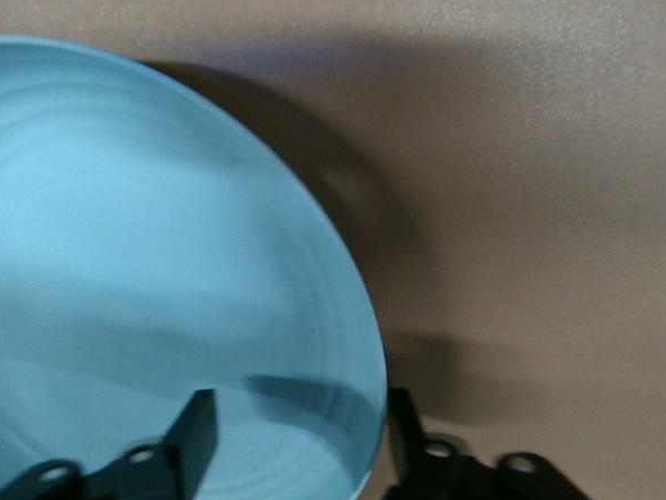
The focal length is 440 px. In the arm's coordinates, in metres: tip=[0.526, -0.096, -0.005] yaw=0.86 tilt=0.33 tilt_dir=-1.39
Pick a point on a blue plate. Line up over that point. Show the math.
Blue plate: pixel (155, 261)
Spot straight below the gripper: (302, 405)
Gap right in the picture ≈ -0.050 m
Gap up in the picture ≈ 0.056 m
Picture right, in the arm's axes = (cos(yaw), sin(yaw)) = (cos(0.86), sin(0.86)) = (0.652, 0.758)
Picture up, in the arm's axes = (-sin(yaw), cos(yaw)) = (-0.758, 0.652)
Move = gap right × picture right + gap up × picture up = -0.050 × (0.652, 0.758) + 0.056 × (-0.758, 0.652) = (-0.075, -0.001) m
Goal = tip + move = (0.526, -0.096) + (-0.075, -0.001) = (0.451, -0.097) m
Distance to move = √((-0.075)² + (-0.001)²) = 0.075 m
Lined up before moving (within 0.02 m)? 0.075 ≥ 0.02, so no
